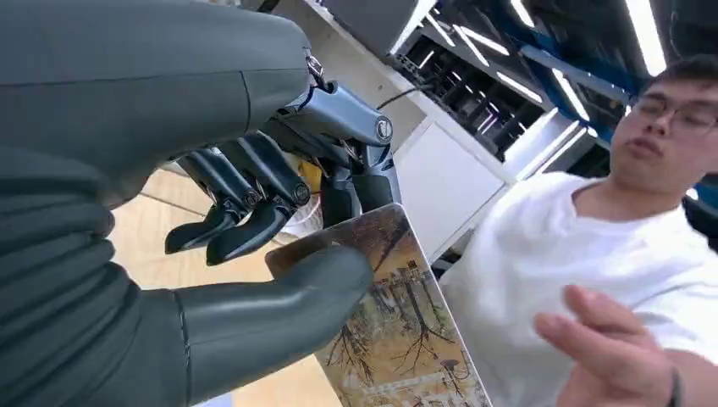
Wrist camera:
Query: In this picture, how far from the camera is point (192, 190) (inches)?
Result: 16.9in.
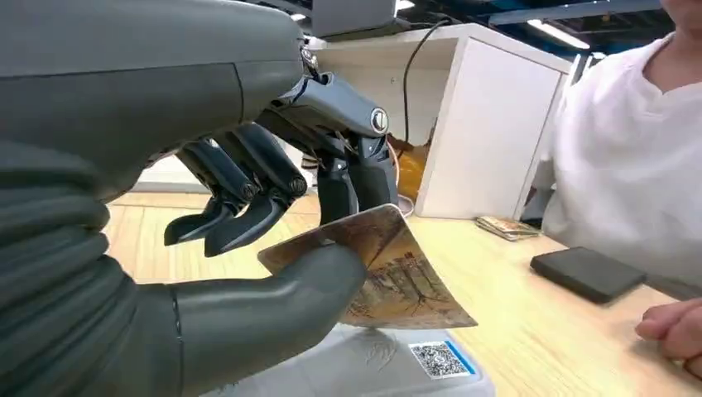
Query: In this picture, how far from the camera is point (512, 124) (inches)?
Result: 20.1in.
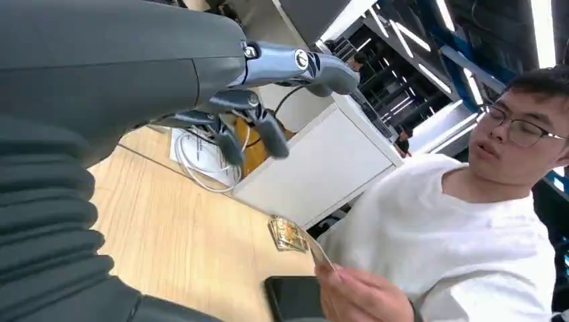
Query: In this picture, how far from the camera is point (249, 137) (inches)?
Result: 25.2in.
